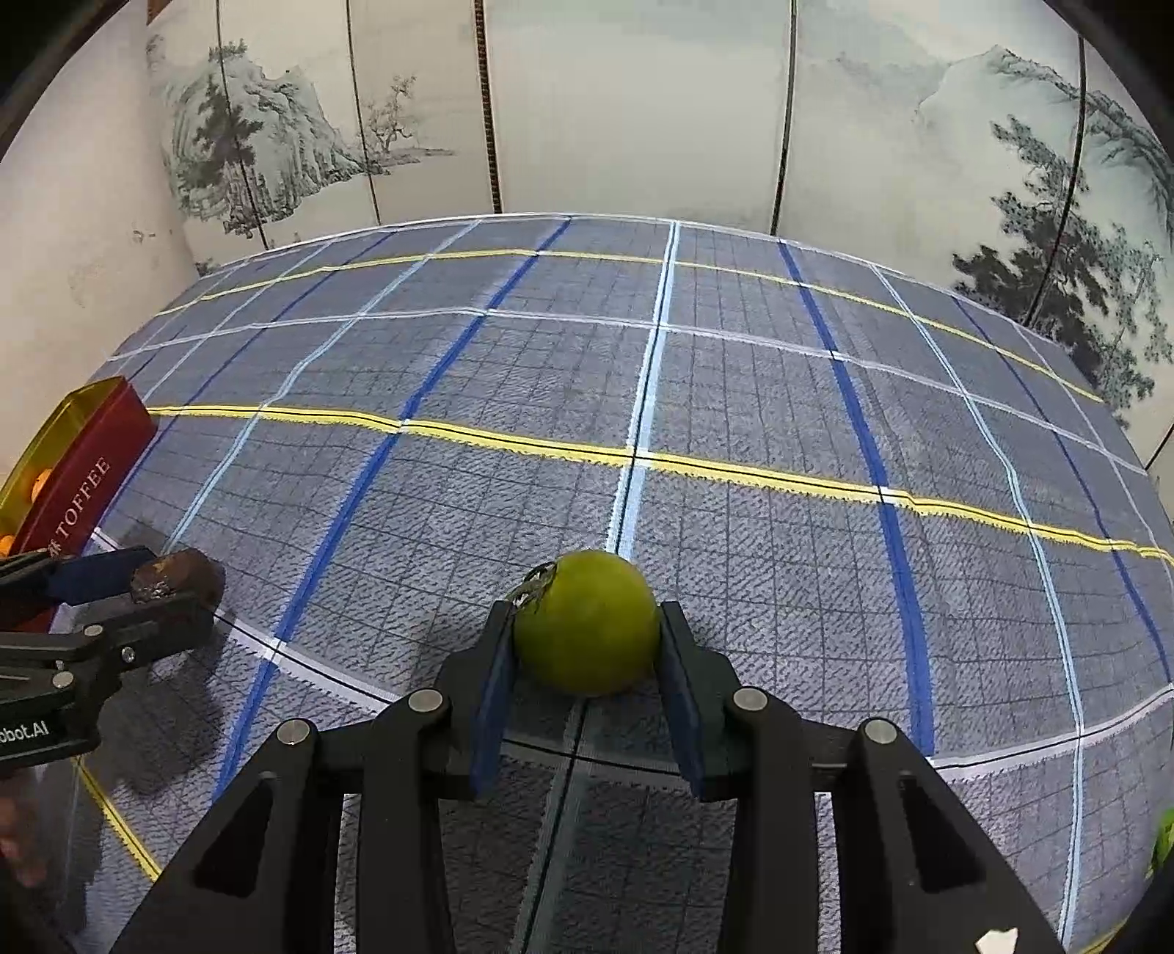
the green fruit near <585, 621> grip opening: 34 mm
